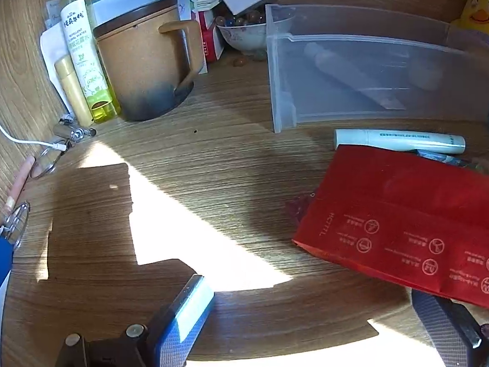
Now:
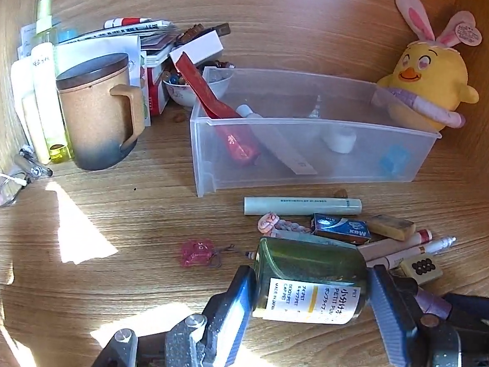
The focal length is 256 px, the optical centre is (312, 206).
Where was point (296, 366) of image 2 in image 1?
[414, 333]
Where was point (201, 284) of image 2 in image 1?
[289, 231]
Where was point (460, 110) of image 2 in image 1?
out of view
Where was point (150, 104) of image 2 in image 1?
[205, 49]
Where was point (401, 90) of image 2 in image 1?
[476, 31]
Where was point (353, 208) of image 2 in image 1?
[456, 147]
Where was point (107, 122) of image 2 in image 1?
[157, 62]
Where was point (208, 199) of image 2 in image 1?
[288, 134]
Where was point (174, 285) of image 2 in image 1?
[252, 234]
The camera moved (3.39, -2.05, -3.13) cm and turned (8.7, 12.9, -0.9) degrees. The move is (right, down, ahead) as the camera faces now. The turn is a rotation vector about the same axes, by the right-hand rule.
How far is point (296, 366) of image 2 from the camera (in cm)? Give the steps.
Match in image 1: (414, 333)
Lens distortion: too large to triangulate
Depth by eye: about 13.4 cm
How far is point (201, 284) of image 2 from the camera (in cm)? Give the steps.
Match in image 1: (289, 231)
Lens distortion: too large to triangulate
Depth by eye: about 16.1 cm
